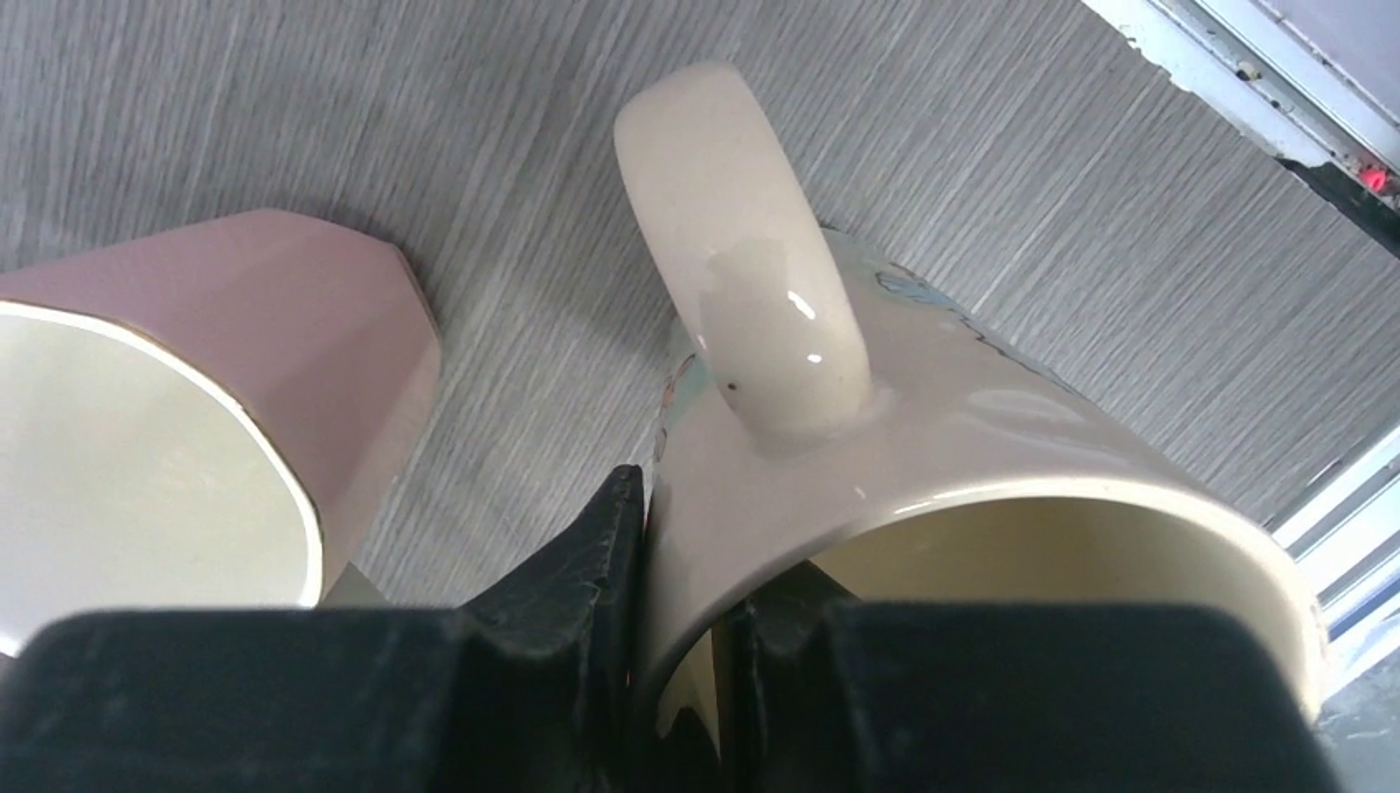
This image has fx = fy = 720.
object length the handle (mm): 48
width of the handle in scene (mm): 19
the cup at (220,354)-the handle closer to camera: handle
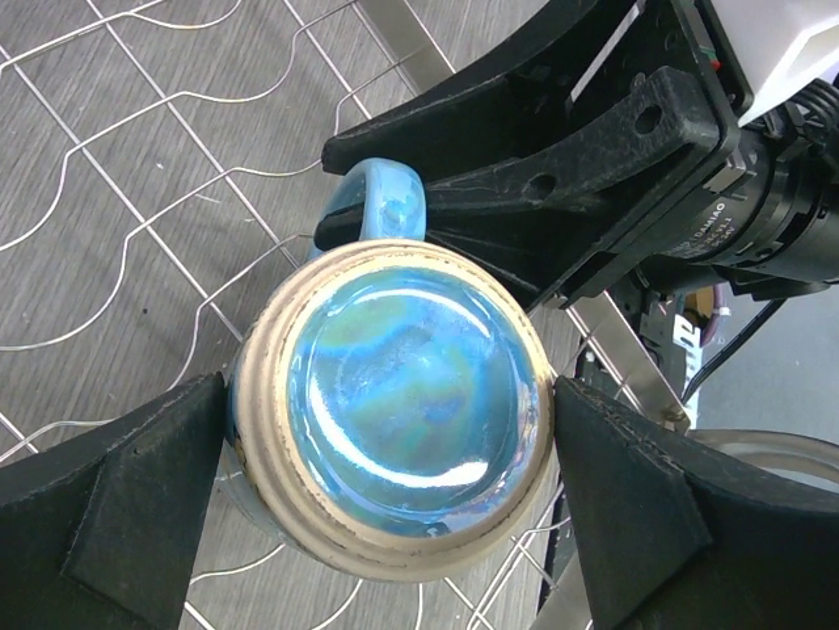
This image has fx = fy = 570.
width of the blue mug in scene (mm): 78
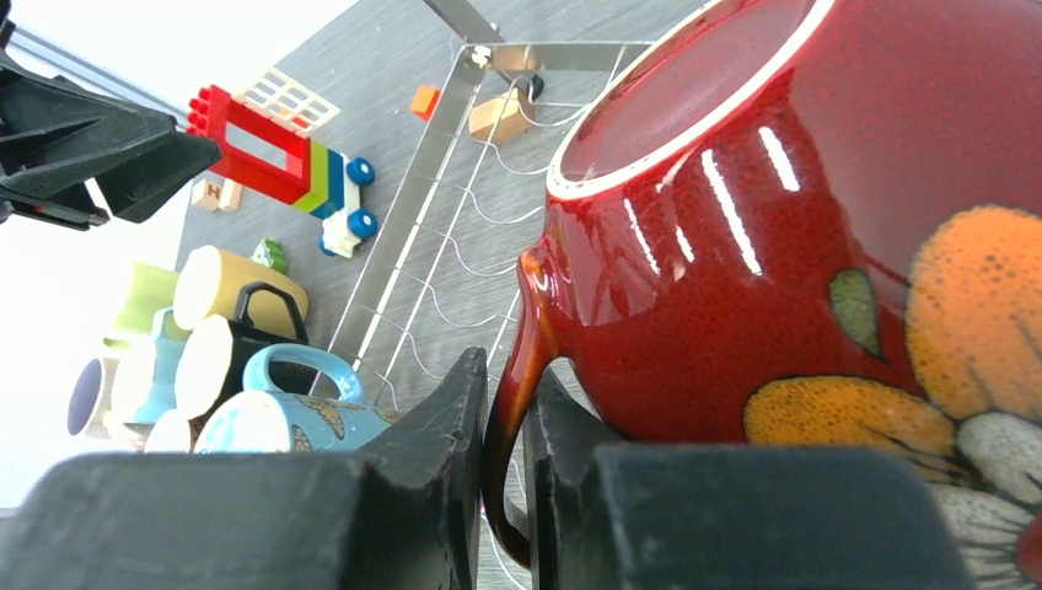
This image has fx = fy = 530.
width of the wooden block at (508,110) in scene (mm): 35
